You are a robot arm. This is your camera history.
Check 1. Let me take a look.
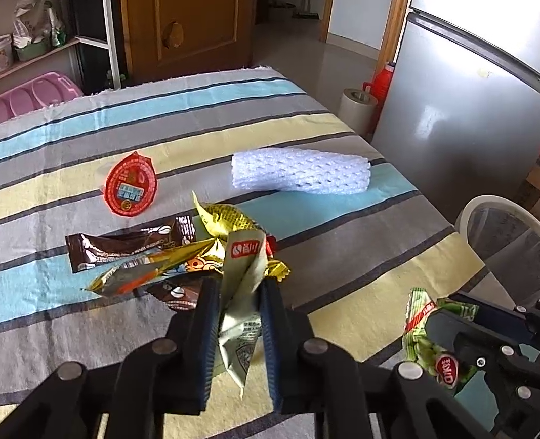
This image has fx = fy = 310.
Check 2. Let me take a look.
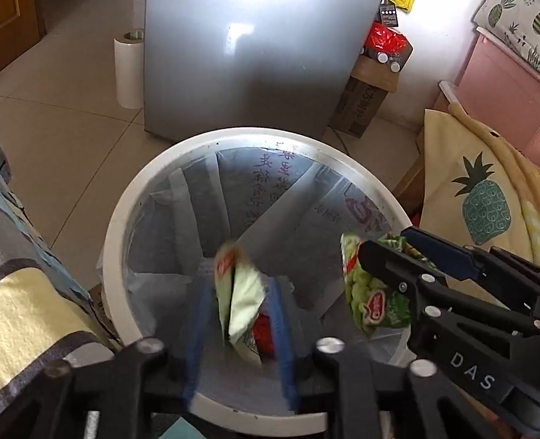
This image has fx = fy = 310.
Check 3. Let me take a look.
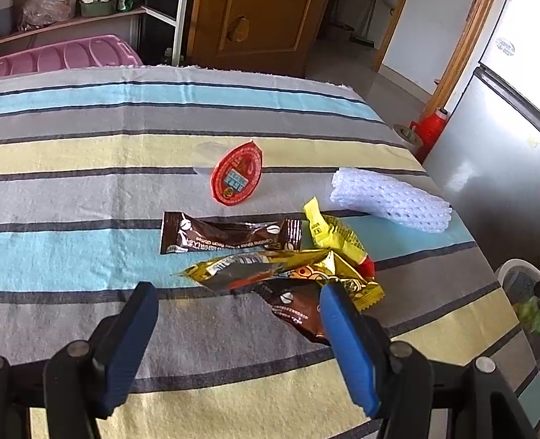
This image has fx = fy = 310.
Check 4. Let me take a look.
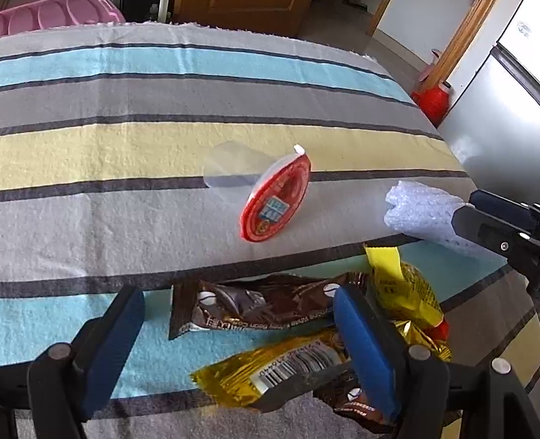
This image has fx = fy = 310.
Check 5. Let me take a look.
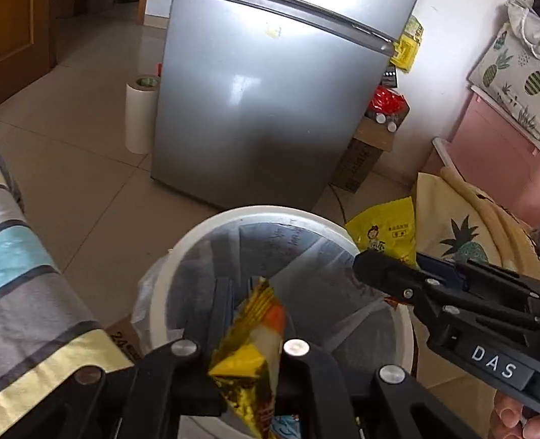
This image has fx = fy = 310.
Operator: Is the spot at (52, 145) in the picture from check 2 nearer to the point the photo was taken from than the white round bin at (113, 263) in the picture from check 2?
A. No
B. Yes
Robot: A. No
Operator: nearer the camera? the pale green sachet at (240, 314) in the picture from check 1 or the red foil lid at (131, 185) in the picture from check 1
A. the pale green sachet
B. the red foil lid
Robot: A. the pale green sachet
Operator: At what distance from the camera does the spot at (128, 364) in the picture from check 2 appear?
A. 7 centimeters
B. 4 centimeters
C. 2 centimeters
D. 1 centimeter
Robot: A. 7 centimeters
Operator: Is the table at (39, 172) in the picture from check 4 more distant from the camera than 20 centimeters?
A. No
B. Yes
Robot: A. No
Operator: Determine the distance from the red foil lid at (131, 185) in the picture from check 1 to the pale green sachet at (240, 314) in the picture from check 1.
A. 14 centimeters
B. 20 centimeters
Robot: A. 14 centimeters
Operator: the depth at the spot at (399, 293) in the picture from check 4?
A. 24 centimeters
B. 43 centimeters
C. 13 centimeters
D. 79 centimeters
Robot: C. 13 centimeters
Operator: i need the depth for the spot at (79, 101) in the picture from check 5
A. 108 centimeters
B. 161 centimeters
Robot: A. 108 centimeters
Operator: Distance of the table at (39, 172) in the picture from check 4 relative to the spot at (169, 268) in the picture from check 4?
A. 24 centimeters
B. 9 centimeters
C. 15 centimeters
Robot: B. 9 centimeters
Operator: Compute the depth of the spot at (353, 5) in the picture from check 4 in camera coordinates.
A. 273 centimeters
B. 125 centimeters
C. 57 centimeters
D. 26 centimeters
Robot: A. 273 centimeters
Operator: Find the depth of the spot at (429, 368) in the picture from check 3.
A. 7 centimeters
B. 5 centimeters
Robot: A. 7 centimeters
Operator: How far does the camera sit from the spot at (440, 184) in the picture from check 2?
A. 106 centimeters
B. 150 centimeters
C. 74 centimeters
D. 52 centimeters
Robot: D. 52 centimeters
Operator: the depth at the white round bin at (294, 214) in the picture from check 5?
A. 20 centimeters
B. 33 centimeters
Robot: B. 33 centimeters
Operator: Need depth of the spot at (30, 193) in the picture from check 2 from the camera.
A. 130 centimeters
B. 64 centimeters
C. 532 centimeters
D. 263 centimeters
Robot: B. 64 centimeters
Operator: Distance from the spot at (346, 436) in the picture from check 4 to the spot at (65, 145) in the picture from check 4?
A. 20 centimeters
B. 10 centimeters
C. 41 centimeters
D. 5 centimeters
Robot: A. 20 centimeters
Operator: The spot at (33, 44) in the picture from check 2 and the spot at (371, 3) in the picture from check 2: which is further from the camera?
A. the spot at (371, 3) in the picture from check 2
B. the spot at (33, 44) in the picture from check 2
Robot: B. the spot at (33, 44) in the picture from check 2
